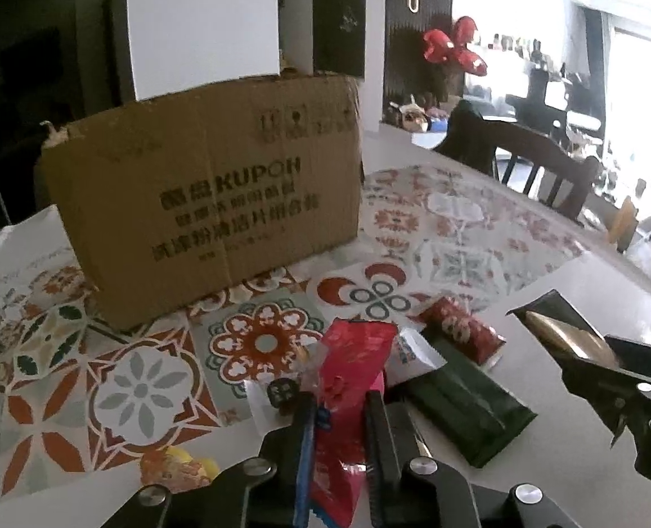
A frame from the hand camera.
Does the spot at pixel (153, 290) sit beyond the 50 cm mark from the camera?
No
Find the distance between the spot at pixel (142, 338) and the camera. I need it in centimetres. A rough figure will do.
23 cm
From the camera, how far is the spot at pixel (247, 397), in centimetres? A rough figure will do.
17 cm
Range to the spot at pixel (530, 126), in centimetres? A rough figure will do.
310 cm
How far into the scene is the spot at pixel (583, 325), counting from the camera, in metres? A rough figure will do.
0.15 m
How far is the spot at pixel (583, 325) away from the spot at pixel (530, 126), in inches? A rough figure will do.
156 in
